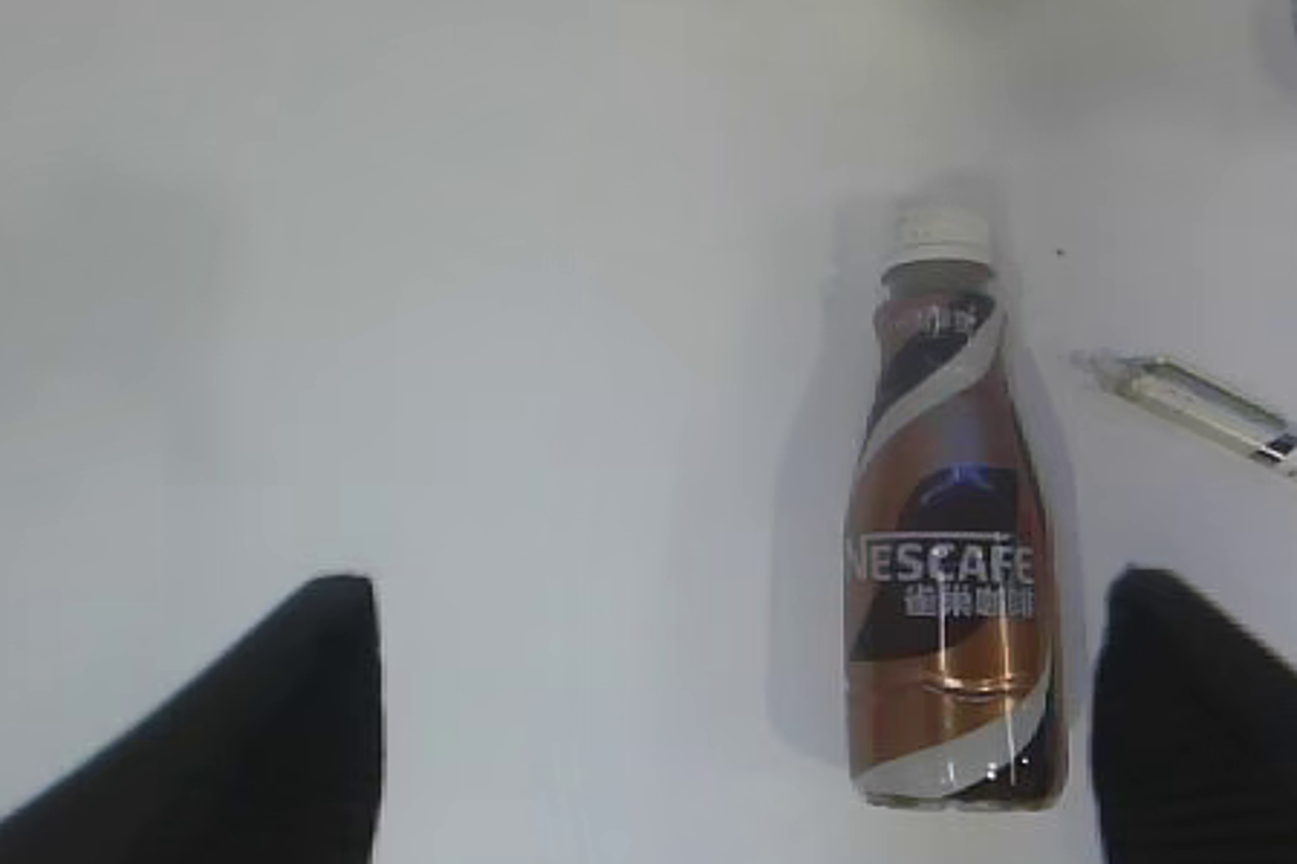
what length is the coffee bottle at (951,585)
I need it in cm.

It comes to about 16.2 cm.

